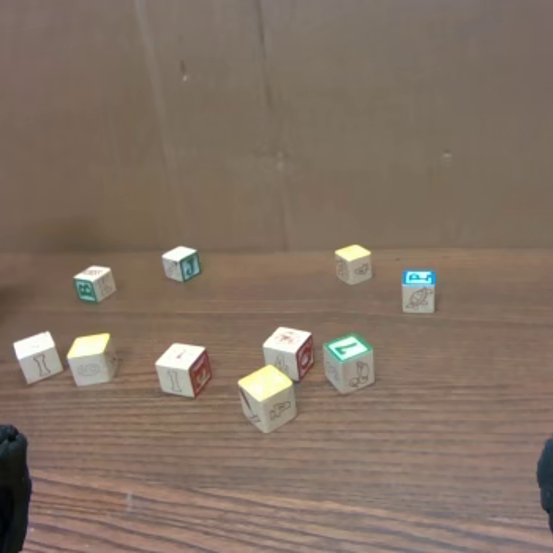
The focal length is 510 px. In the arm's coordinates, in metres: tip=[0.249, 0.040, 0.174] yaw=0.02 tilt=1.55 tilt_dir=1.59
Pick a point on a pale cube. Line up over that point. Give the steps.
Pale cube: at (348, 349)
Spot straight below the gripper: below the image
Offset right in the image: about 0.024 m
Offset up in the image: about 0.253 m
Image right, in the arm's axes = (cos(yaw), sin(yaw)) = (cos(0.02), sin(0.02)) = (1.000, 0.020)
Image up, in the arm's axes = (-sin(yaw), cos(yaw)) = (-0.020, 1.000)
Move = offset right * image right + offset up * image up = 0.024 * (1.000, 0.020) + 0.253 * (-0.020, 1.000) = (0.019, 0.253) m
Goal = tip + move = (0.249, 0.040) + (0.019, 0.253) = (0.268, 0.293) m
Length of the move = sqrt(0.019^2 + 0.253^2) = 0.254 m
Lined up to begin with (within 0.02 m)? 0.254 >= 0.02, so no
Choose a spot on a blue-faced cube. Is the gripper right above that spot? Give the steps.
Blue-faced cube: at (417, 278)
Spot straight below the gripper: below the image
Offset right in the image: about 0.099 m
Offset up in the image: about 0.357 m
Image right, in the arm's axes = (cos(yaw), sin(yaw)) = (cos(0.02), sin(0.02)) = (1.000, 0.020)
Image up, in the arm's axes = (-sin(yaw), cos(yaw)) = (-0.020, 1.000)
Move = offset right * image right + offset up * image up = 0.099 * (1.000, 0.020) + 0.357 * (-0.020, 1.000) = (0.092, 0.359) m
Goal = tip + move = (0.249, 0.040) + (0.092, 0.359) = (0.341, 0.399) m
Length of the move = sqrt(0.092^2 + 0.359^2) = 0.371 m
Lined up (within 0.02 m)? 0.371 >= 0.02, so no
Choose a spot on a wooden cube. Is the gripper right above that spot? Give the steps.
Wooden cube: at (266, 386)
Spot straight below the gripper: below the image
Offset right in the image: about -0.037 m
Offset up in the image: about 0.219 m
Image right, in the arm's axes = (cos(yaw), sin(yaw)) = (cos(0.02), sin(0.02)) = (1.000, 0.020)
Image up, in the arm's axes = (-sin(yaw), cos(yaw)) = (-0.020, 1.000)
Move = offset right * image right + offset up * image up = -0.037 * (1.000, 0.020) + 0.219 * (-0.020, 1.000) = (-0.041, 0.218) m
Goal = tip + move = (0.249, 0.040) + (-0.041, 0.218) = (0.208, 0.258) m
Length of the move = sqrt((-0.041)^2 + 0.218^2) = 0.222 m
Lined up (within 0.02 m)? 0.222 >= 0.02, so no
